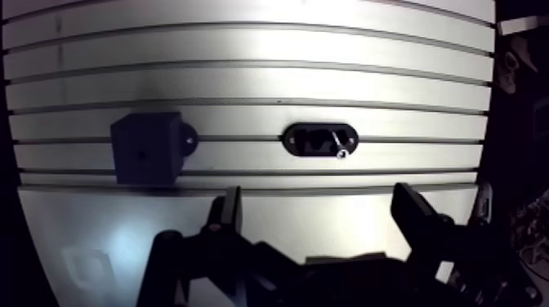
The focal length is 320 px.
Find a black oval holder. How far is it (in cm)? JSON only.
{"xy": [320, 140], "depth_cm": 39.8}
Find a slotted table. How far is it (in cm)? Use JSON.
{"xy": [244, 73], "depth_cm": 39.1}
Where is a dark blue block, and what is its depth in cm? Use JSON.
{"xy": [145, 147], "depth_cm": 34.4}
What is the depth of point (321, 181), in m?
0.444
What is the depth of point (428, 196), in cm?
45.0
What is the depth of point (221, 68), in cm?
38.9
